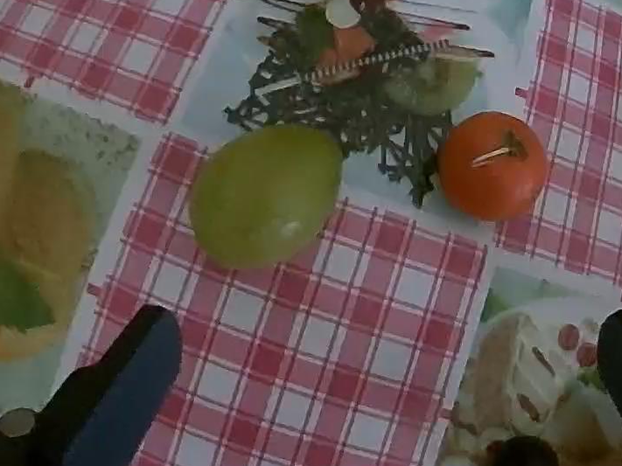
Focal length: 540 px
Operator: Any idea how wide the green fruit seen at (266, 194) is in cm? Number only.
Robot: 4.4
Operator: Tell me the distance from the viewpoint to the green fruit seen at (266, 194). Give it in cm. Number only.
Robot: 14.7
